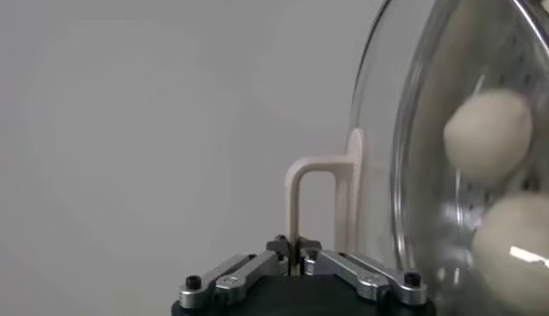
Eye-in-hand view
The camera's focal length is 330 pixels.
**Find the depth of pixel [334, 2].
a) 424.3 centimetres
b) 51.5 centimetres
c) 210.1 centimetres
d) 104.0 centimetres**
b) 51.5 centimetres

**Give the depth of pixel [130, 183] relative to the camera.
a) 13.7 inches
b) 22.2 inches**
b) 22.2 inches

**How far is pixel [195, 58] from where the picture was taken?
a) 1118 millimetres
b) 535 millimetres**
b) 535 millimetres

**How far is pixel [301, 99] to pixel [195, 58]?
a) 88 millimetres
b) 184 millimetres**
b) 184 millimetres

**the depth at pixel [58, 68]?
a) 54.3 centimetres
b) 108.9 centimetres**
a) 54.3 centimetres

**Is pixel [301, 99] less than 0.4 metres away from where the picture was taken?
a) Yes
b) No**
b) No

